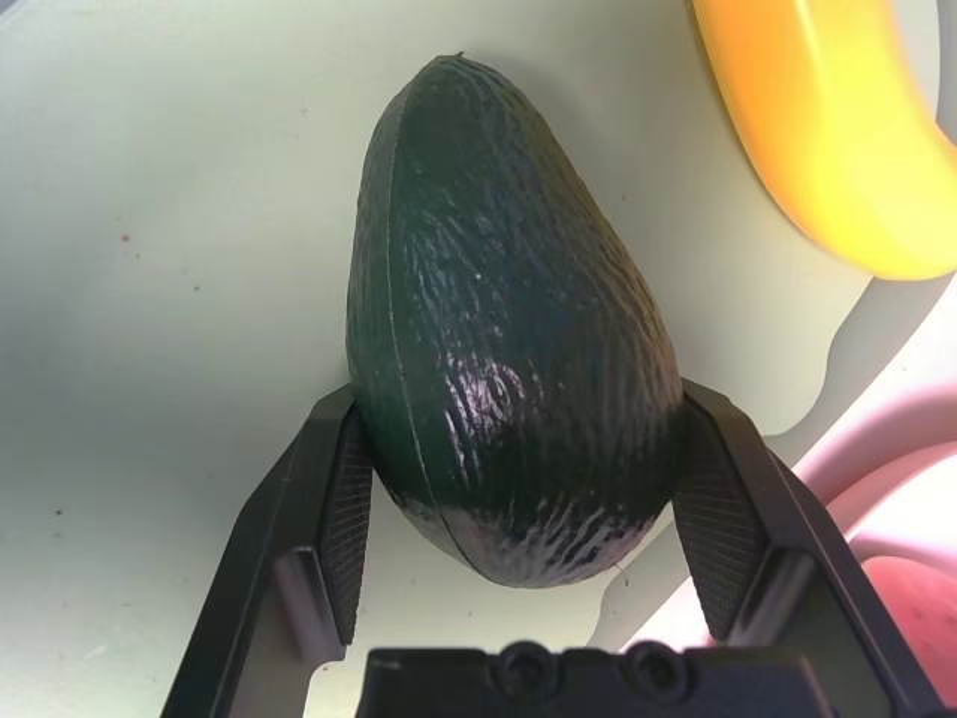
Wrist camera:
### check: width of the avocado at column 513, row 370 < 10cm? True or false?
True.

